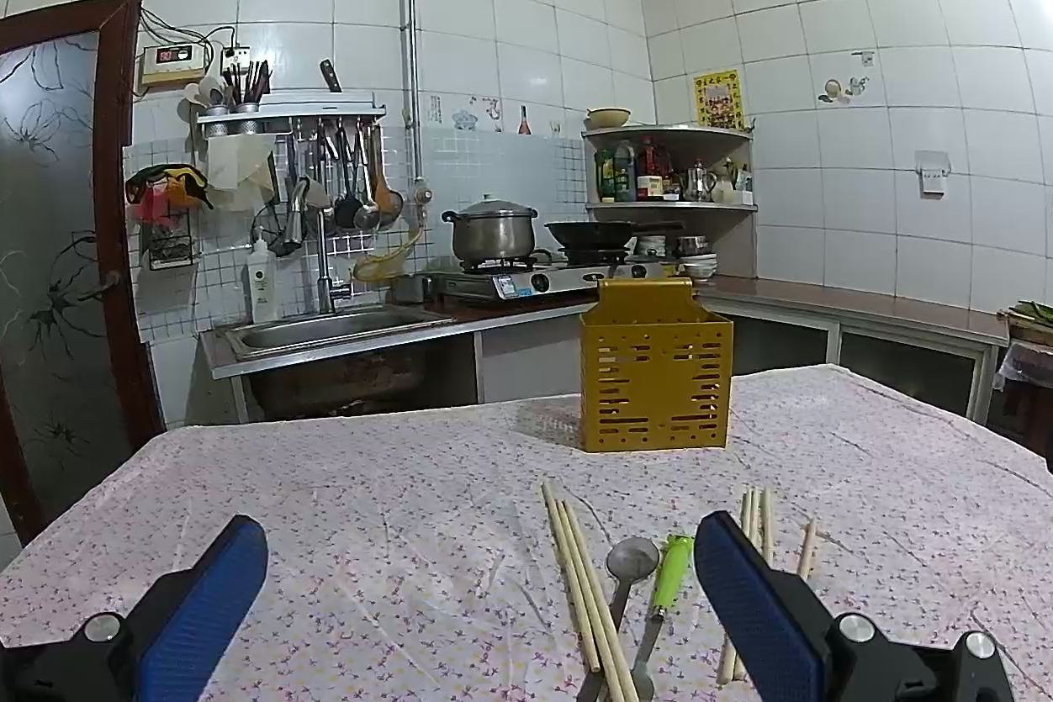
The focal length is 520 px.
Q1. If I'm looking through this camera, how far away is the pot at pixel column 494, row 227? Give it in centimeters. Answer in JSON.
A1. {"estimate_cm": 146.2}

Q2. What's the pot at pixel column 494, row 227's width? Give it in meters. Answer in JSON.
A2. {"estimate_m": 0.235}

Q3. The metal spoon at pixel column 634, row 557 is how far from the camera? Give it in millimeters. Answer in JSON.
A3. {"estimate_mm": 336}

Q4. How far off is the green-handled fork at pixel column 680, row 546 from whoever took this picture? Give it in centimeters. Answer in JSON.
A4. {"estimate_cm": 32.7}

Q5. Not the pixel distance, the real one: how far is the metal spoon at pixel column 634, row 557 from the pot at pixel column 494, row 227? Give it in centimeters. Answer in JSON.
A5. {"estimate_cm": 125.7}

